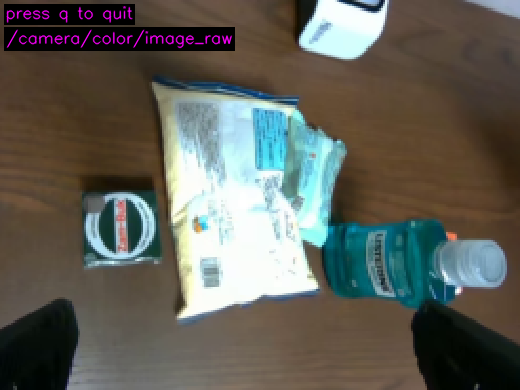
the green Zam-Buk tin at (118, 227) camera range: 28 centimetres
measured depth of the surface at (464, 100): 52 centimetres
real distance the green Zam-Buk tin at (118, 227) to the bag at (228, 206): 9 centimetres
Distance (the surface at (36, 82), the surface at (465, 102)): 54 centimetres
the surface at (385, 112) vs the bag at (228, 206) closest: the bag at (228, 206)
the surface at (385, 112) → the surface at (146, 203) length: 32 centimetres
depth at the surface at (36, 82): 30 centimetres
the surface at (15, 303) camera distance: 27 centimetres
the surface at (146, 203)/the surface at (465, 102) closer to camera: the surface at (146, 203)
